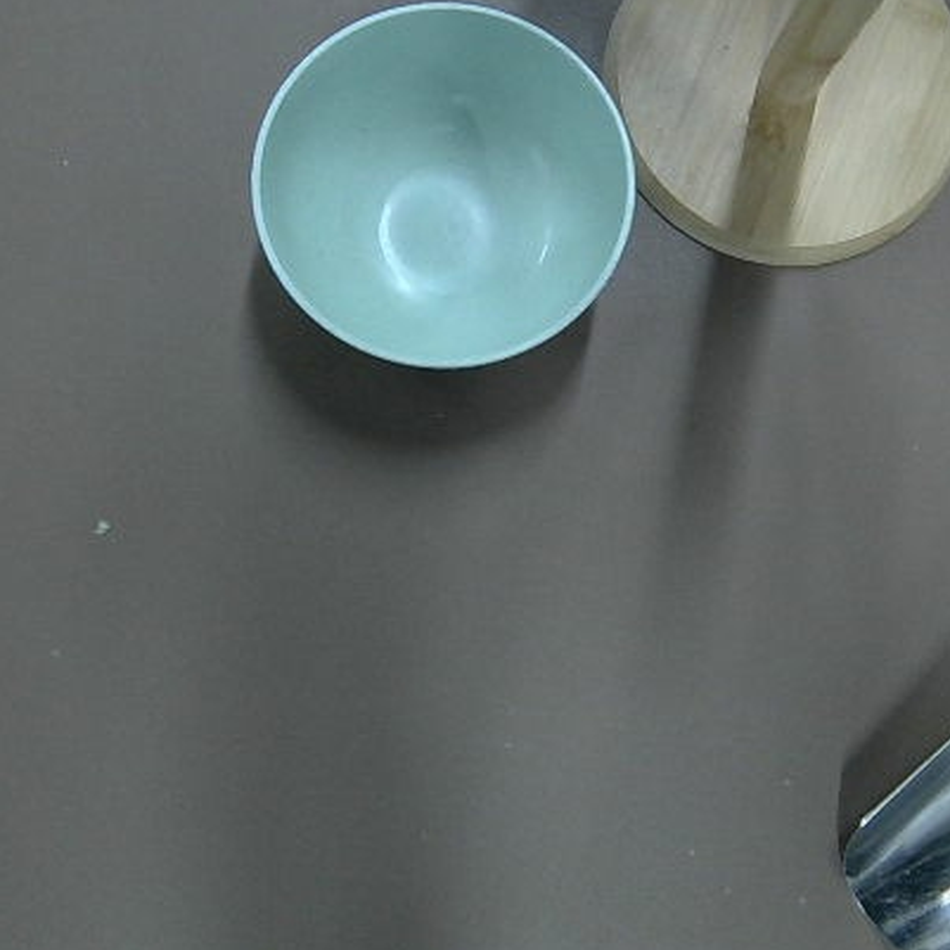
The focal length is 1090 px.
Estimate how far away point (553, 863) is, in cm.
40.0
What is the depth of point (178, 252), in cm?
43.4
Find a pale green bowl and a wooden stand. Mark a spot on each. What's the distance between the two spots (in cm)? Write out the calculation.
Pale green bowl: pixel (444, 178), depth ≈ 43.2 cm
Wooden stand: pixel (785, 62), depth ≈ 41.2 cm
Gap in the image plane ≈ 13.5 cm
Depth gap = 43.2 - 41.2 = 2.0 cm
Distance = sqrt(gap in the image plane^2 + depth gap^2) = sqrt(13.5^2 + 2.0^2) = 13.6 cm
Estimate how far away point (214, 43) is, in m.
0.45
